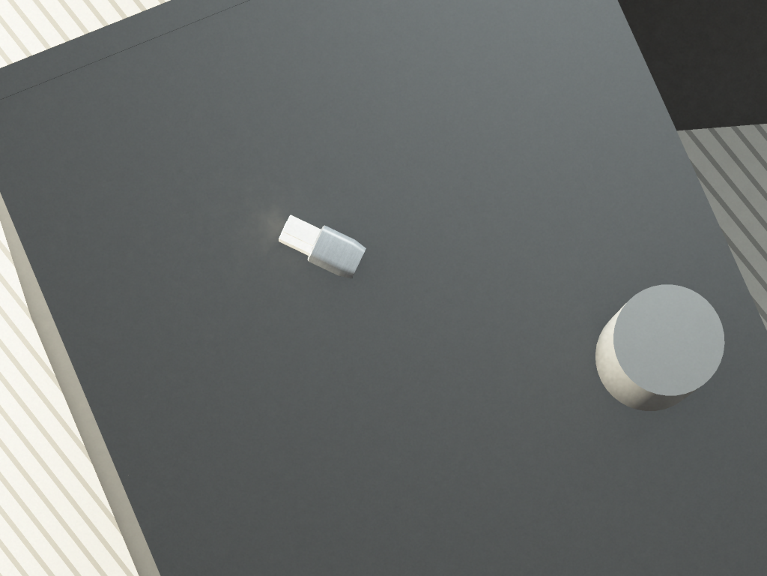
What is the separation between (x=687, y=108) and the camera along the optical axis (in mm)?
1840

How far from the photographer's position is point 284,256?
49.46 inches

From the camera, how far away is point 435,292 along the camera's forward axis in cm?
125.8

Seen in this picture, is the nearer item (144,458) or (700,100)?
(144,458)

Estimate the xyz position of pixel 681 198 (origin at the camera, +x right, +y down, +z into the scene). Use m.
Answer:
(0.132, -0.040, 1.273)

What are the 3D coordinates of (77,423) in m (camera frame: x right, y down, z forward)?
(-0.187, 0.082, 1.756)

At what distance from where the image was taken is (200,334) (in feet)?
4.095

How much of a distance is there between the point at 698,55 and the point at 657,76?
50mm

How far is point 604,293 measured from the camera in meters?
1.264

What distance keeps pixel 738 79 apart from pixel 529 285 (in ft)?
1.799

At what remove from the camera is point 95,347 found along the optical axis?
1244 mm

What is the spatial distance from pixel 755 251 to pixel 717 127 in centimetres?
8.6

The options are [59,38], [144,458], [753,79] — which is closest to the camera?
[144,458]

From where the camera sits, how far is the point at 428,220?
126.3 centimetres

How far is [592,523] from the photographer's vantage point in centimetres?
124.7

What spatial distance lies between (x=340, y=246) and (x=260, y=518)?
12.2 cm

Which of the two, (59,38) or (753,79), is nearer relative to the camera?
(753,79)
